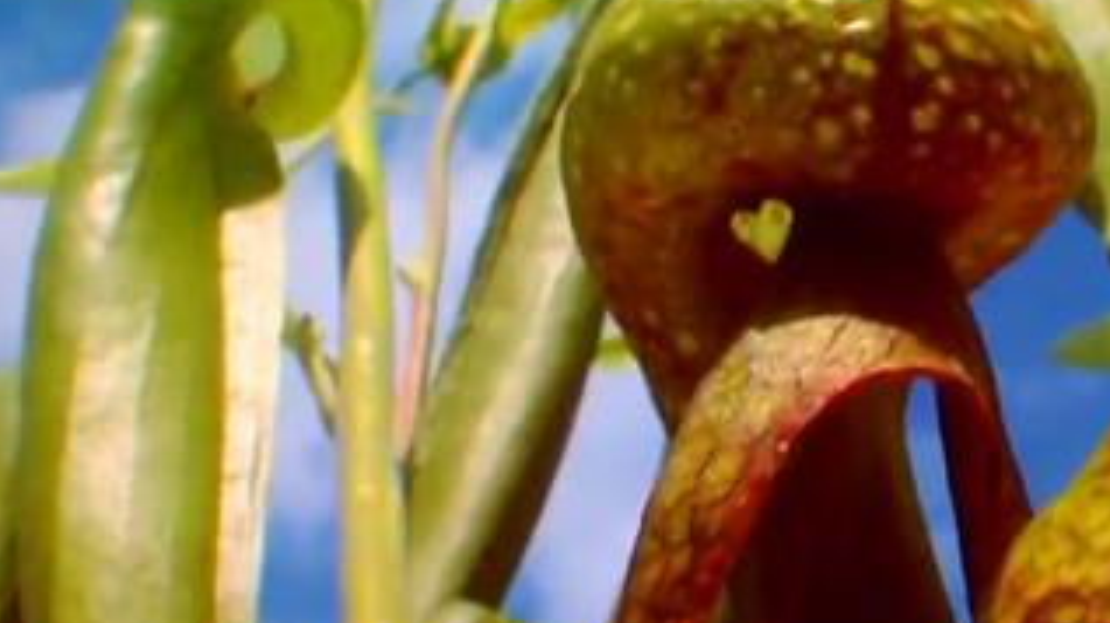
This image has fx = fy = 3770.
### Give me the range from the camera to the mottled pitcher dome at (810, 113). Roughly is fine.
0.36 meters.

